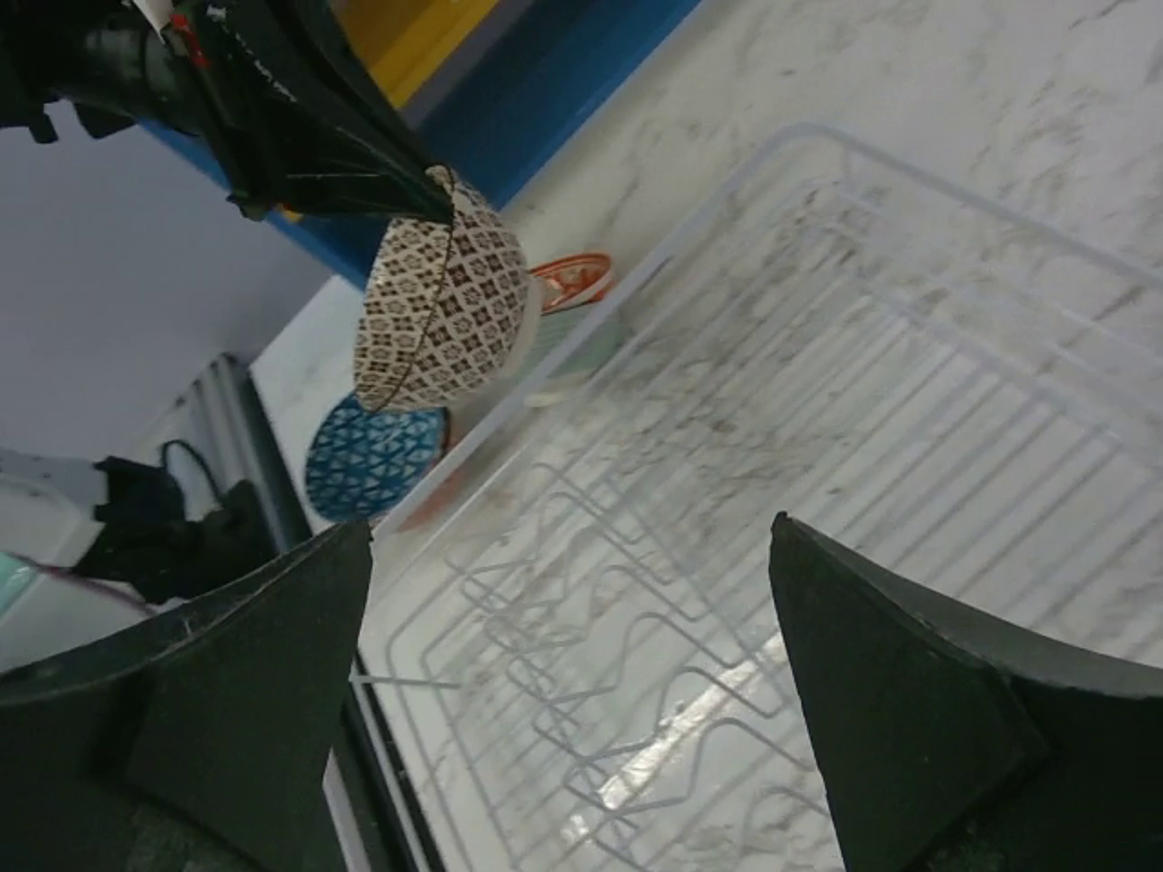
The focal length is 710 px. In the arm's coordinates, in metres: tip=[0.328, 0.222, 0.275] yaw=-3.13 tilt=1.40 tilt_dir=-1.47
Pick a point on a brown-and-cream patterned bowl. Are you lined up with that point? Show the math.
Brown-and-cream patterned bowl: pixel (446, 304)
Where the gripper would land if lowered vertically: (816, 706)
Gap right in the picture: about -0.083 m
Gap up in the picture: about 0.134 m
Picture right, in the arm's axes = (cos(yaw), sin(yaw)) = (cos(-3.13), sin(-3.13)) = (-1.000, -0.012)
Picture up, in the arm's axes = (-sin(yaw), cos(yaw)) = (0.012, -1.000)
Move = gap right * picture right + gap up * picture up = -0.083 * (-1.000, -0.012) + 0.134 * (0.012, -1.000) = (0.085, -0.133) m
New position = tip + move = (0.328, 0.222) + (0.085, -0.133) = (0.413, 0.089) m
Distance to move = sqrt(0.085^2 + (-0.133)^2) = 0.158 m
Lined up (within 0.02 m)? 0.158 >= 0.02, so no
